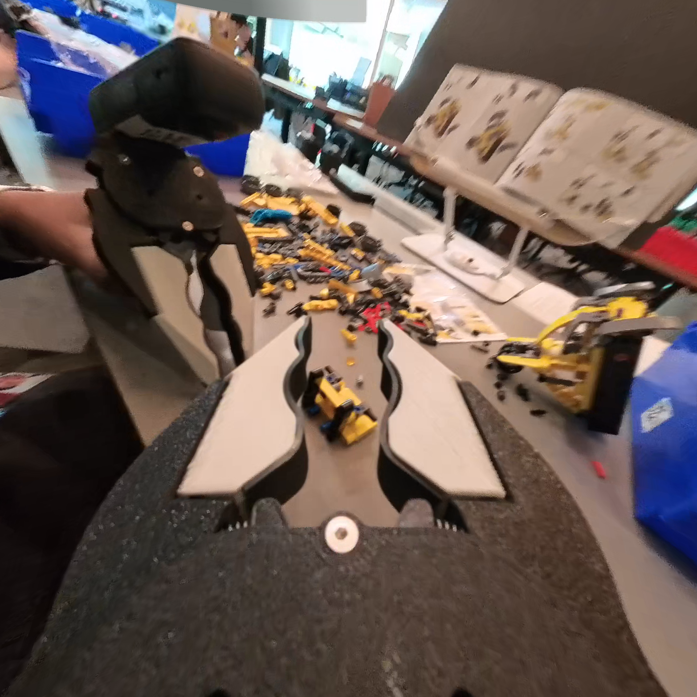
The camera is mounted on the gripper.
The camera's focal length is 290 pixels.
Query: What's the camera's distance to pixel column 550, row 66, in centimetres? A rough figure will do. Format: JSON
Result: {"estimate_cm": 39}
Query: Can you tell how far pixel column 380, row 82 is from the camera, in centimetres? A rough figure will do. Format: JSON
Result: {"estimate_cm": 201}
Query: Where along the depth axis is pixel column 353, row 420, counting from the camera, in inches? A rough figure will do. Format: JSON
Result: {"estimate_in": 8}
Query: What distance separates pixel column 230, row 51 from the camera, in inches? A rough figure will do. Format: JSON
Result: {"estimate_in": 29}
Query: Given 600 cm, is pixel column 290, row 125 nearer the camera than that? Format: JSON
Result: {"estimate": true}
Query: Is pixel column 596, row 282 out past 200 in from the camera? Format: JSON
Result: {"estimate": false}
